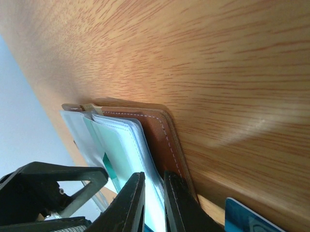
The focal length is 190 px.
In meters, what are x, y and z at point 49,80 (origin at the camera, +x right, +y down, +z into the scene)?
(-0.136, -0.044, 0.245)

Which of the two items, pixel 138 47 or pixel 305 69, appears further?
pixel 138 47

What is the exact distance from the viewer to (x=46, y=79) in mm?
260

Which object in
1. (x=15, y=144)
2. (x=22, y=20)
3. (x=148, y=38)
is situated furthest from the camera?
(x=15, y=144)

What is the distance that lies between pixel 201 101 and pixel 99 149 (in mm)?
120

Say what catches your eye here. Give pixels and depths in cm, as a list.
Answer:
- flat brown leather-like card holder [158,127]: 8.1 cm

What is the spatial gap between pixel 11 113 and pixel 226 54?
0.67m

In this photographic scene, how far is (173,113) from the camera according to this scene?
73mm

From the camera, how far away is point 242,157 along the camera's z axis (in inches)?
2.24

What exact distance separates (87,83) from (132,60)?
68 mm

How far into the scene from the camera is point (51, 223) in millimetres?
116

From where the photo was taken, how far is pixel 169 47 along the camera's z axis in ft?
0.19

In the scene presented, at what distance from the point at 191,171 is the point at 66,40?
0.11 m

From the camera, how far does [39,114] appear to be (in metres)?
0.60

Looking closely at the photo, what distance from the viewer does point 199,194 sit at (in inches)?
3.41

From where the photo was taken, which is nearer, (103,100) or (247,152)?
(247,152)

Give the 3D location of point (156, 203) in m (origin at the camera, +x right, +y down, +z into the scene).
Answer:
(0.002, 0.050, 0.107)

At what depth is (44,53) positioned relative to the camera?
0.635ft
